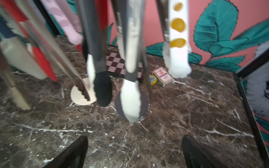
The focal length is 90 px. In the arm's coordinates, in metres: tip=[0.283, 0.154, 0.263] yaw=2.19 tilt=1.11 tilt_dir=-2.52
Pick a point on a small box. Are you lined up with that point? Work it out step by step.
Small box: pixel (163, 76)
Going straight down, the gripper lands at: (133, 155)
Offset right in the image ≈ 0.140 m
Offset up in the image ≈ 0.292 m
Image right, in the arm's axes = (cos(yaw), sin(yaw)) = (cos(2.19), sin(2.19)) = (-0.580, 0.814)
Image up, in the arm's axes = (-sin(yaw), cos(yaw)) = (-0.814, -0.580)
Move = offset right × image right + offset up × image up = 0.140 × (-0.580, 0.814) + 0.292 × (-0.814, -0.580) = (-0.319, -0.055) m
Goal = tip + move = (0.283, 0.154) + (-0.319, -0.055) = (-0.036, 0.099) m
Length of the move = √((-0.319)² + (-0.055)²) = 0.324 m
Lined up (within 0.02 m)? 0.324 ≥ 0.02, so no
